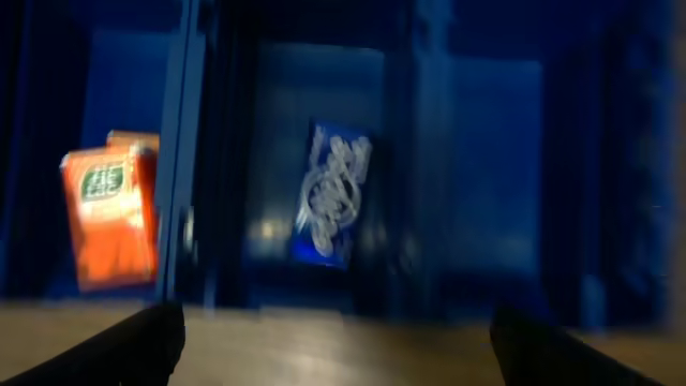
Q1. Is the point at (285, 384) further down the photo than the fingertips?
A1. yes

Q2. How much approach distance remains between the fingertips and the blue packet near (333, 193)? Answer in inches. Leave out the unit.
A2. 3.9

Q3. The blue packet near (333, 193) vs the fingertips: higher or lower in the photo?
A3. higher

